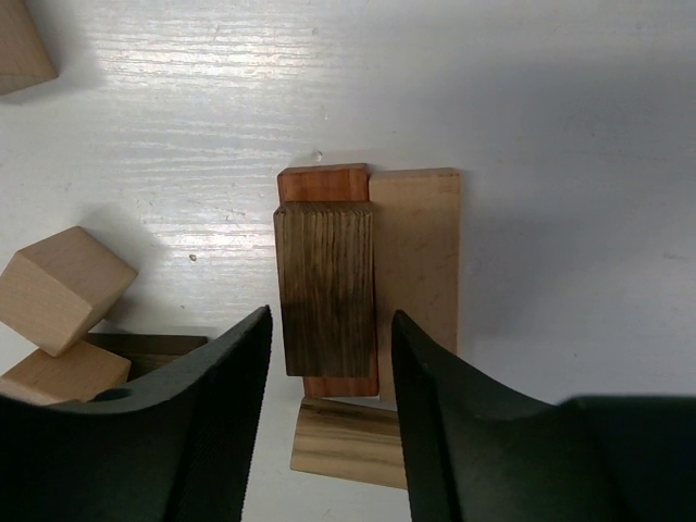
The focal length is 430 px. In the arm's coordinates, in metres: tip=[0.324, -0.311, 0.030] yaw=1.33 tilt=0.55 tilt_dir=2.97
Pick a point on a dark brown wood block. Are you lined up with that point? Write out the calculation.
Dark brown wood block: at (322, 238)
Going straight down, the gripper lands at: (329, 314)
Offset right in the image ≈ 0.000 m
Offset up in the image ≈ 0.031 m
Image right, in the arm's axes = (cos(yaw), sin(yaw)) = (cos(1.33), sin(1.33)) = (0.238, 0.971)
Image up, in the arm's axes = (-sin(yaw), cos(yaw)) = (-0.971, 0.238)
Move = offset right · image right + offset up · image up = 0.000 · (0.238, 0.971) + 0.031 · (-0.971, 0.238) = (-0.030, 0.007) m
New position = tip + move = (0.324, -0.311) + (-0.030, 0.007) = (0.294, -0.304) m
Length of the move = √((-0.030)² + 0.007²) = 0.031 m
Lined up (within 0.02 m)? 0.031 ≥ 0.02, so no
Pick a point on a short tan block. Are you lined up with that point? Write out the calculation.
Short tan block: at (61, 283)
Going straight down, the gripper lands at: (329, 314)
Offset right in the image ≈ -0.089 m
Offset up in the image ≈ 0.012 m
Image right, in the arm's axes = (cos(yaw), sin(yaw)) = (cos(1.33), sin(1.33)) = (0.238, 0.971)
Image up, in the arm's axes = (-sin(yaw), cos(yaw)) = (-0.971, 0.238)
Move = offset right · image right + offset up · image up = -0.089 · (0.238, 0.971) + 0.012 · (-0.971, 0.238) = (-0.033, -0.084) m
New position = tip + move = (0.324, -0.311) + (-0.033, -0.084) = (0.291, -0.395) m
Length of the move = √((-0.033)² + (-0.084)²) = 0.090 m
Lined up (within 0.02 m)? 0.090 ≥ 0.02, so no
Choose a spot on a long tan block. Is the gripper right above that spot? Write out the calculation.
Long tan block: at (344, 440)
Going straight down, the gripper lands at: (329, 314)
Offset right in the image ≈ 0.005 m
Offset up in the image ≈ -0.062 m
Image right, in the arm's axes = (cos(yaw), sin(yaw)) = (cos(1.33), sin(1.33)) = (0.238, 0.971)
Image up, in the arm's axes = (-sin(yaw), cos(yaw)) = (-0.971, 0.238)
Move = offset right · image right + offset up · image up = 0.005 · (0.238, 0.971) + (-0.062) · (-0.971, 0.238) = (0.061, -0.010) m
New position = tip + move = (0.324, -0.311) + (0.061, -0.010) = (0.385, -0.321) m
Length of the move = √(0.061² + (-0.010)²) = 0.062 m
Lined up (within 0.02 m)? 0.062 ≥ 0.02, so no
